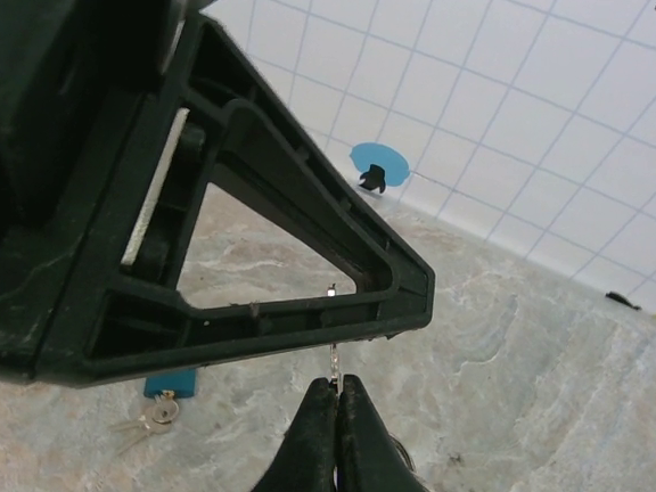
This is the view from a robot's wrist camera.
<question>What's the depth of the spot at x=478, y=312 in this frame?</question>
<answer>511 mm.</answer>
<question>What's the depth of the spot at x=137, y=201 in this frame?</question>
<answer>63 mm.</answer>
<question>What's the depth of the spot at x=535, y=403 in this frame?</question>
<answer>435 mm.</answer>
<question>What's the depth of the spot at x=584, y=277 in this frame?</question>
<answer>629 mm.</answer>
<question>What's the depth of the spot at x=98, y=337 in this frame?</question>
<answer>58 mm.</answer>
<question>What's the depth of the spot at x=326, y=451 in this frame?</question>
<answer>65 mm.</answer>
